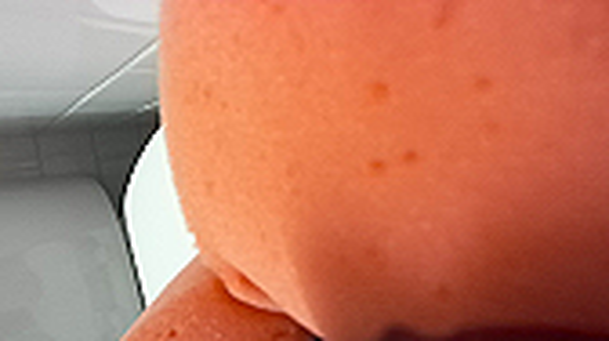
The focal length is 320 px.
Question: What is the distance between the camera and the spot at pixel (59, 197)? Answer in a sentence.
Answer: Its depth is about 44.2 centimeters.

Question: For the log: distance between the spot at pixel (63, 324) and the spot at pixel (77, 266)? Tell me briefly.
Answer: 7.0 centimeters

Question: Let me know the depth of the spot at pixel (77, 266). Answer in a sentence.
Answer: The depth is 41.3 centimeters.

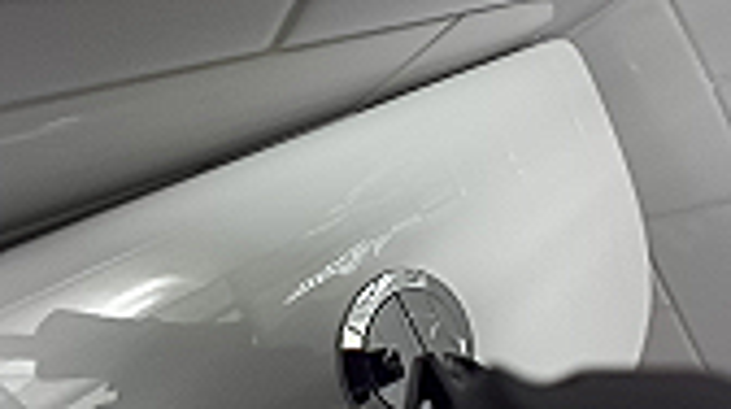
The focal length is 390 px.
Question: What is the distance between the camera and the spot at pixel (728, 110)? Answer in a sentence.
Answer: Its depth is about 26.3 centimeters.

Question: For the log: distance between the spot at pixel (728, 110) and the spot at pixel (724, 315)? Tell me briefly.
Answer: 15.3 centimeters

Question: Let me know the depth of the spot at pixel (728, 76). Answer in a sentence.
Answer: The depth is 25.6 centimeters.

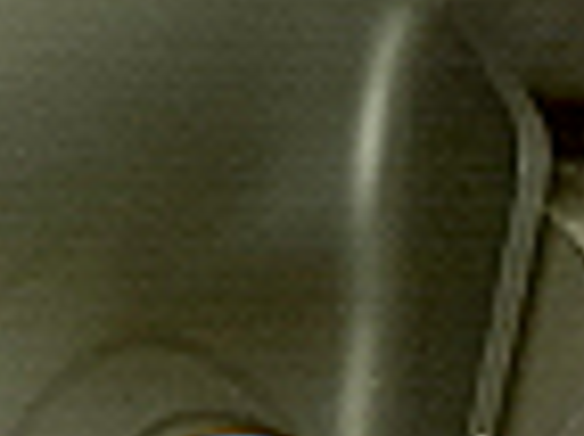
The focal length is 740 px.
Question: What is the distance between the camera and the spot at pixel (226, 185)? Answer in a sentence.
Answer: Its depth is about 22.0 centimeters.

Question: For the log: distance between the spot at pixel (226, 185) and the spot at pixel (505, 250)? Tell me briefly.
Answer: 8.5 centimeters

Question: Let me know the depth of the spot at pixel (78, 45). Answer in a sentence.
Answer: The depth is 19.8 centimeters.

